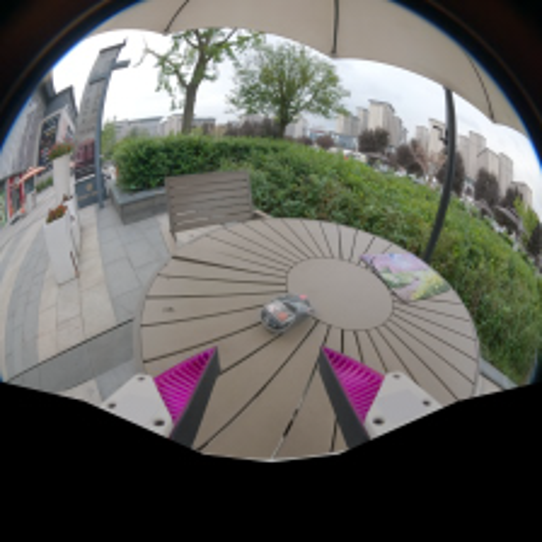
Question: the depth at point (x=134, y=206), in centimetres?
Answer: It's 260.2 centimetres away.

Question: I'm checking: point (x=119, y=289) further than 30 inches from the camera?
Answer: Yes

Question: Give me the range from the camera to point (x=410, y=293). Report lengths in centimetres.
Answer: Around 44.3 centimetres.

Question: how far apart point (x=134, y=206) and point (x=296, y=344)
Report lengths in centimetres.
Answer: It's about 329.1 centimetres.

